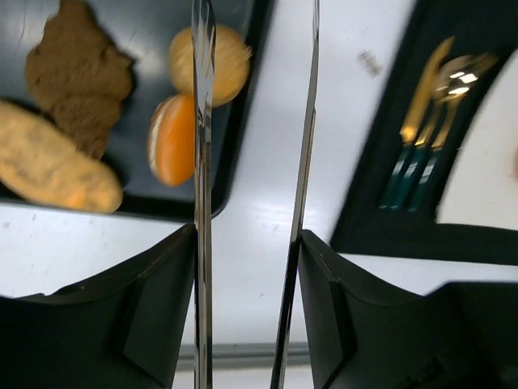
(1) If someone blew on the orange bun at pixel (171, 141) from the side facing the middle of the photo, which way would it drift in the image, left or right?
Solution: left
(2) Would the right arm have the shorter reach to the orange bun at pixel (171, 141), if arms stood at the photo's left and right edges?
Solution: no
